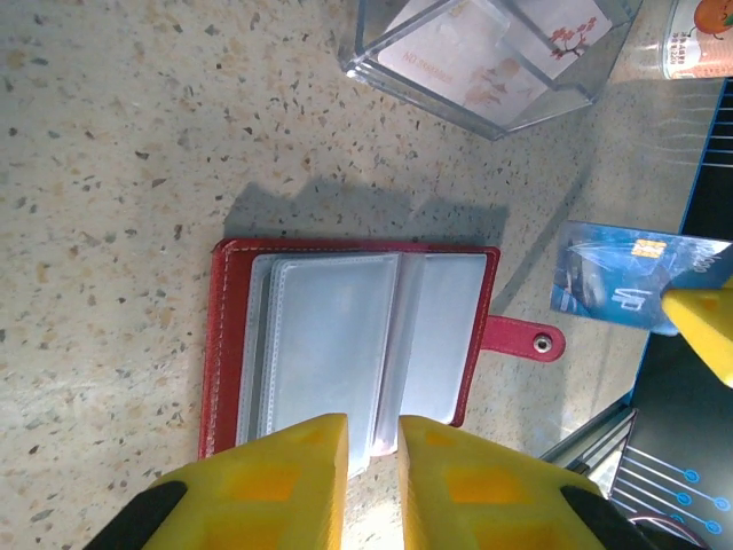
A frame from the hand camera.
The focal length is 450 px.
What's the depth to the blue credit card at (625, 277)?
17.4 cm

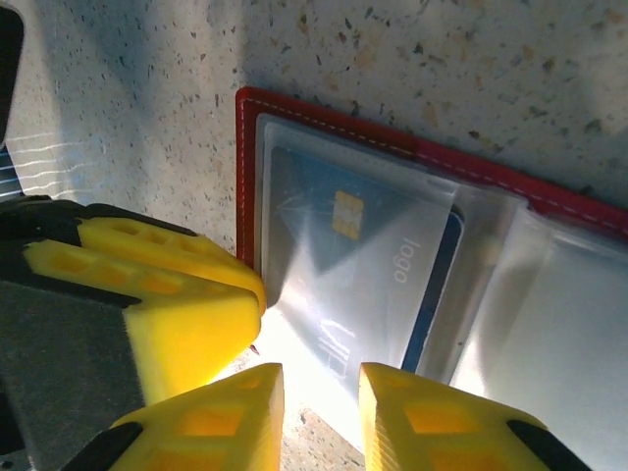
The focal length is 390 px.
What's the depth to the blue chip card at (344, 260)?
9.9 cm

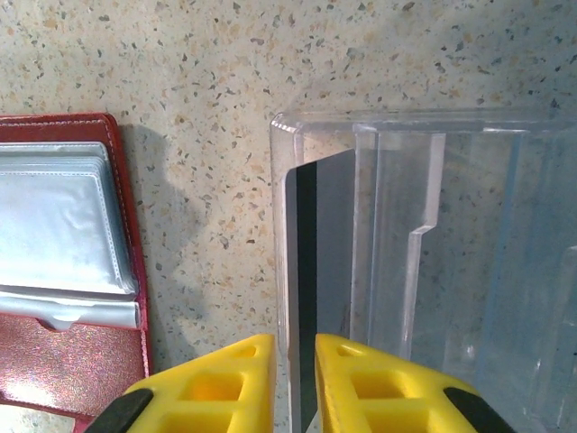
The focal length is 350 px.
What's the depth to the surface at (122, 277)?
15.5 cm

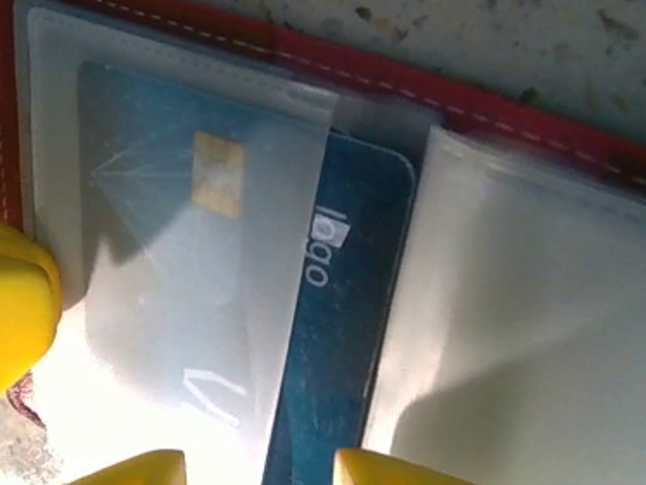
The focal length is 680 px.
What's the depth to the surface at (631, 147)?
7.1 cm

